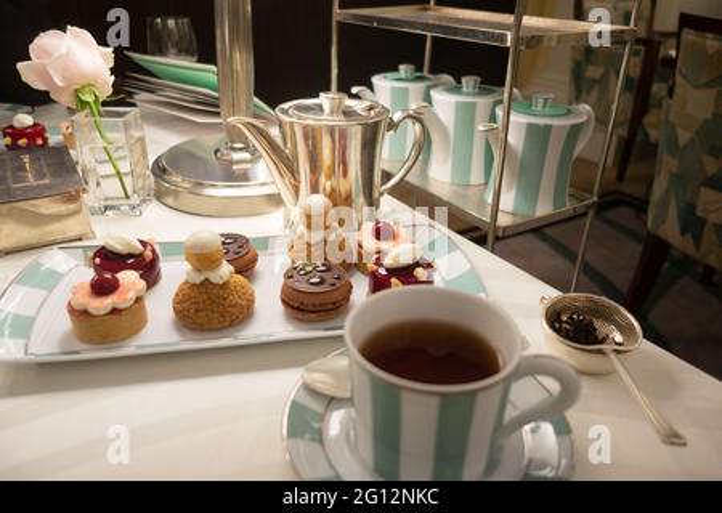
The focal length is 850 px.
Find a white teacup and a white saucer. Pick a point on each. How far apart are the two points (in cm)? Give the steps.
White teacup: at (437, 409), depth ≈ 41.5 cm
White saucer: at (340, 460), depth ≈ 44.9 cm
Gap in the image plane ≈ 5.8 cm
Depth gap = 44.9 − 41.5 = 3.4 cm
Total distance = √(gap in the image plane² + depth gap²) = √(5.8² + 3.4²) = 6.7 cm
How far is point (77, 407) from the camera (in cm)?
48.8
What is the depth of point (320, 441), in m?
0.458
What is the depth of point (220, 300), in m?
0.538
